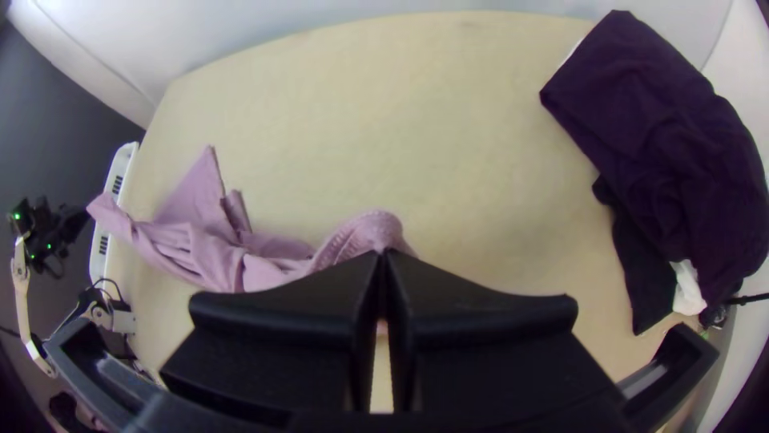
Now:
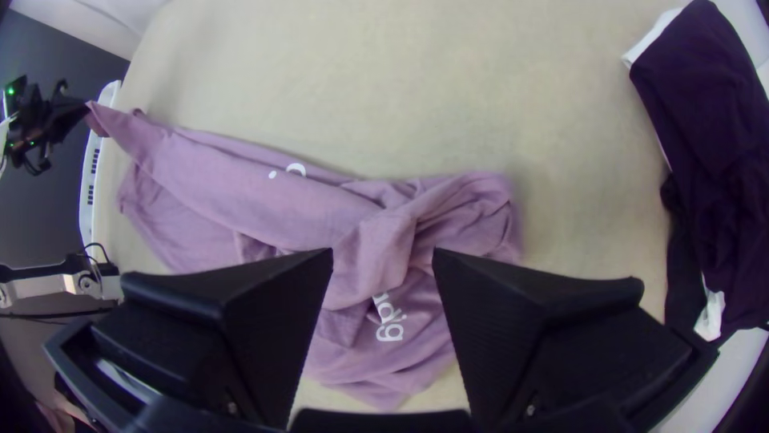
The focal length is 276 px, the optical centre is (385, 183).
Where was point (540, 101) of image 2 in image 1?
[470, 141]
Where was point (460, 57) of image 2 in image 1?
[409, 118]
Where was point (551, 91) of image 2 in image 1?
[479, 132]
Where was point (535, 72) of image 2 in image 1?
[466, 120]
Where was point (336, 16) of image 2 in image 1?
[322, 96]
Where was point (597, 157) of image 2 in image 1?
[523, 174]
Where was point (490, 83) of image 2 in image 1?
[431, 134]
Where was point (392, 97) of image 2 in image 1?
[360, 153]
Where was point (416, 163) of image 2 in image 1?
[378, 198]
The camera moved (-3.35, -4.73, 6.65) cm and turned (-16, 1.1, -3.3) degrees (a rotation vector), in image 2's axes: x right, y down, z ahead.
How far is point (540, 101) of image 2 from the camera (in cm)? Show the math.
Match in image 1: (470, 141)
Lens distortion: too large to triangulate
Depth by eye ~ 18.1 cm
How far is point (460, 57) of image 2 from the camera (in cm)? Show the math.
Match in image 1: (409, 118)
Lens distortion: too large to triangulate
Depth by eye ~ 20.2 cm
